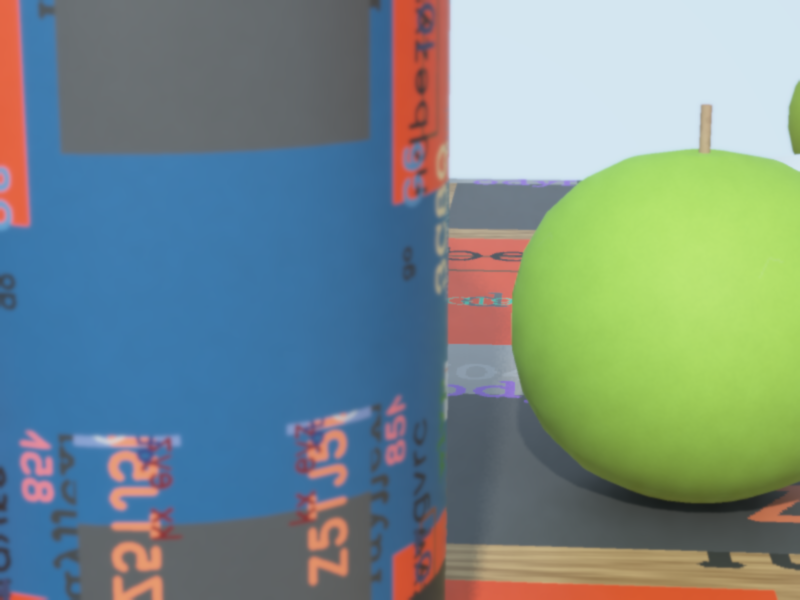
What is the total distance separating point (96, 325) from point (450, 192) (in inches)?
22.21

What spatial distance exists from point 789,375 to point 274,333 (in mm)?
166

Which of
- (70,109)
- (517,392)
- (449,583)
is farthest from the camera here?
(517,392)

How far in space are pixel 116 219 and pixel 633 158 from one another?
19.8 centimetres

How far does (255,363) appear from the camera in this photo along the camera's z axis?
7.95 inches

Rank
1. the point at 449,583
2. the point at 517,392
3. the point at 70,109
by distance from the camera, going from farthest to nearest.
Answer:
the point at 517,392 > the point at 449,583 > the point at 70,109

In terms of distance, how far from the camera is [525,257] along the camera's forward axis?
37.2 centimetres

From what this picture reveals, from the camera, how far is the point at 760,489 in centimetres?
36.0

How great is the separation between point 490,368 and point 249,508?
0.279 m

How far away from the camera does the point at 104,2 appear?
0.622ft

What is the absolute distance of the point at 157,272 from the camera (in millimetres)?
197

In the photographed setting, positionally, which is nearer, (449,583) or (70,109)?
(70,109)

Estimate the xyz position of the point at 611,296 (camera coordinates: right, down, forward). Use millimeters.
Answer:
(42, -1, 345)

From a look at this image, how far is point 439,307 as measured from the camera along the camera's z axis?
22.5cm

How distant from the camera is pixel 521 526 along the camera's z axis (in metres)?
0.362

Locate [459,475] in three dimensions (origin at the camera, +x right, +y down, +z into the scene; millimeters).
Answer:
(14, 40, 394)

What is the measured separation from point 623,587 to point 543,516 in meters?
0.040

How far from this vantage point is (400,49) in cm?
20.7

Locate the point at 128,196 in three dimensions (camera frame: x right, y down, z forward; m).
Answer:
(-0.030, -0.012, 0.194)

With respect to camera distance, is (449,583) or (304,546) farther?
(449,583)

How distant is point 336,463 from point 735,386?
0.148m

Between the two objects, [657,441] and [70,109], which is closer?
[70,109]

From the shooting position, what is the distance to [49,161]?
194mm
